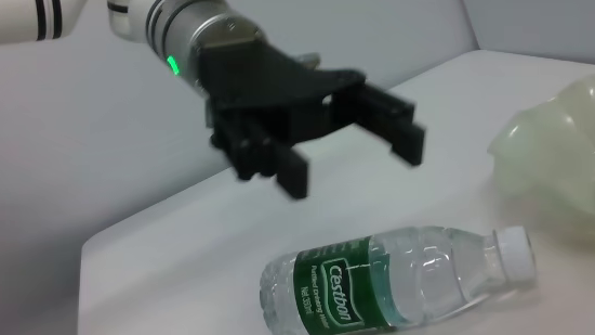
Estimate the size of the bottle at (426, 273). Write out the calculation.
Physical span: about 17.9 cm
Edges: (262, 306), (532, 252)
Span in pixels = sqrt((532 - 262)^2 + (306 - 252)^2) = 275 px
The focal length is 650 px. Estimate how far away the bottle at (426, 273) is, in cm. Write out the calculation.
Depth = focal length * physical span / span in pixels = 650 * 17.9 / 275 = 42.3 cm
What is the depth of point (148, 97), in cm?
85.6
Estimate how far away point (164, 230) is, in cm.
76.1
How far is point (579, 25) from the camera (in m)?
0.739
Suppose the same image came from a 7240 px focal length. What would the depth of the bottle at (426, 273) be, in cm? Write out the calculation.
Depth = focal length * physical span / span in pixels = 7240 * 17.9 / 275 = 471.3 cm
